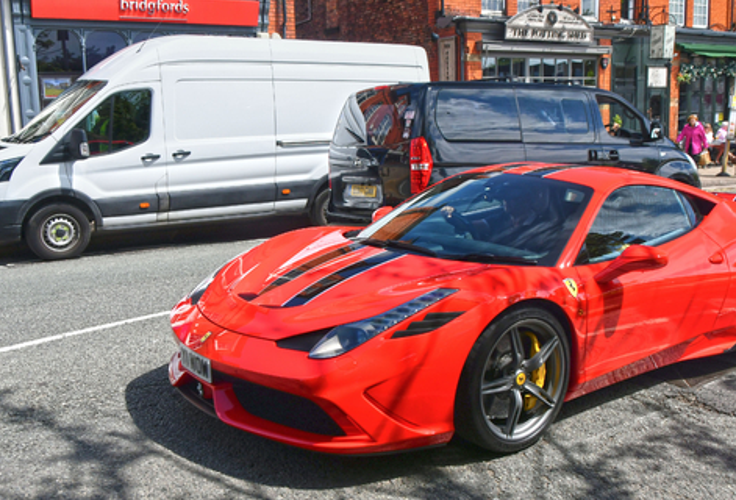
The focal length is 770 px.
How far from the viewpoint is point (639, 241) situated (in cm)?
430

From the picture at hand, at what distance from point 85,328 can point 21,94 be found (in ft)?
31.6

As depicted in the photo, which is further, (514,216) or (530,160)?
(530,160)

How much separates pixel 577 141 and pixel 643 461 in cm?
610

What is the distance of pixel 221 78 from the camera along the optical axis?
33.2 ft

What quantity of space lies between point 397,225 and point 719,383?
2160mm

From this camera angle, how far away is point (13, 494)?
10.7ft

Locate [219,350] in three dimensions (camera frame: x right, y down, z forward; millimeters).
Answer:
(-660, 448, 3469)

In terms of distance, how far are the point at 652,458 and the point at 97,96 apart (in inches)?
317

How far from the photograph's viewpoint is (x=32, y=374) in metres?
4.82

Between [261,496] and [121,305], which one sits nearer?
[261,496]

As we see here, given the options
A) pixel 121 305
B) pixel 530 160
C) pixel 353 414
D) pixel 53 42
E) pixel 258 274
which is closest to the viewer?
pixel 353 414

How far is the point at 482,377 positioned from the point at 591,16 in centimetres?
2415

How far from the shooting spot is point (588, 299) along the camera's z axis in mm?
3823

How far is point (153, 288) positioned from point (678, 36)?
2457cm

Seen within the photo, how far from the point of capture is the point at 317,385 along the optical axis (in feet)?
10.3

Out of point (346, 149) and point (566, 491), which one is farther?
point (346, 149)

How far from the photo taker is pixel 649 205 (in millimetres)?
4464

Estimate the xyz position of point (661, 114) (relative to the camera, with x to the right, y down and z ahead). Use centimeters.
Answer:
(1052, -484, 2719)

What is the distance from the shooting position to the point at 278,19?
16.3m

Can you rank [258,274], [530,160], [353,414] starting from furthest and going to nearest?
[530,160]
[258,274]
[353,414]

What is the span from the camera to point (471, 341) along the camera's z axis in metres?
3.38

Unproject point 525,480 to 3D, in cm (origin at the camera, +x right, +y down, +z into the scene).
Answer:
(70, 102, 339)
